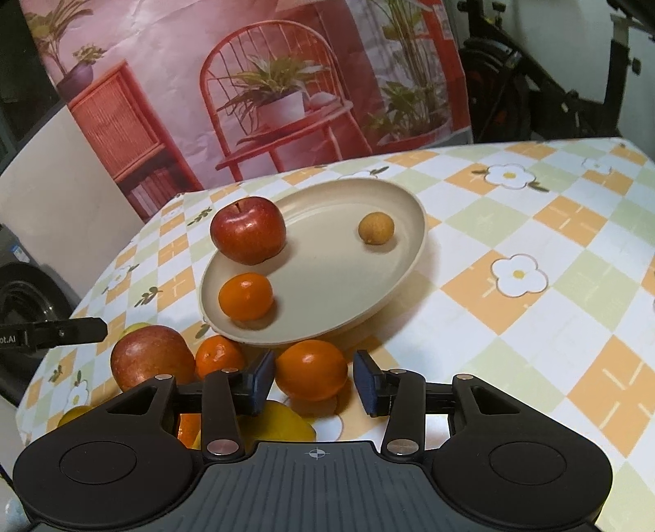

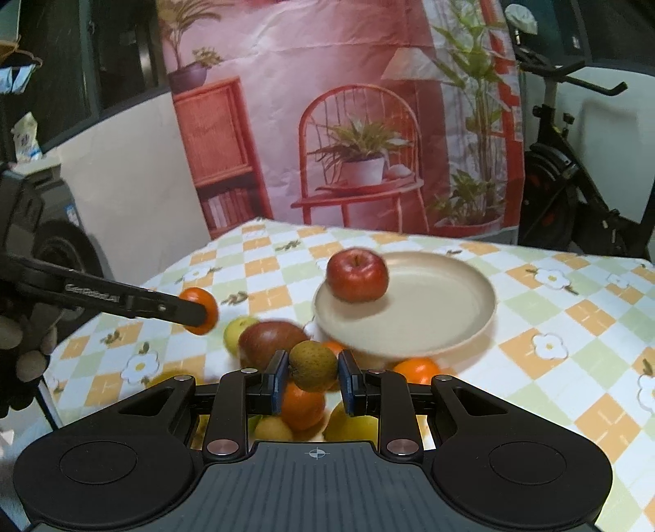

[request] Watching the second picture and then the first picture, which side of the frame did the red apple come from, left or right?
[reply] Right.
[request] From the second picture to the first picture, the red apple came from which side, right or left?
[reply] Right.
